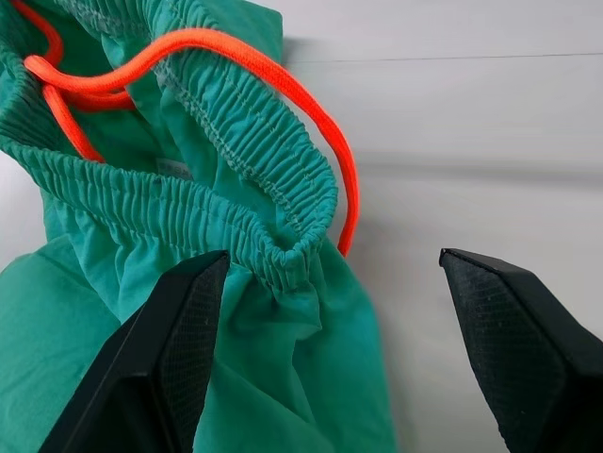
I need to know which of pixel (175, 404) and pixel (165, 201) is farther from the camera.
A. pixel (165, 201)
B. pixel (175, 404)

A.

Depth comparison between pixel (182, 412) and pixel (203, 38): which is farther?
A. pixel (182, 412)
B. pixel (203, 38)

B.

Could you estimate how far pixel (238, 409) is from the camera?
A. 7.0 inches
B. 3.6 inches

B.

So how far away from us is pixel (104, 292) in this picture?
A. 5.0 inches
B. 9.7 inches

A.

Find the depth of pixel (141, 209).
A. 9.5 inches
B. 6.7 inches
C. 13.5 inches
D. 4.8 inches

D.

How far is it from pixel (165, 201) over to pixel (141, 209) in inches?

0.4 inches

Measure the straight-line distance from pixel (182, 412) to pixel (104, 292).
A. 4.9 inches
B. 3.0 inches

B.

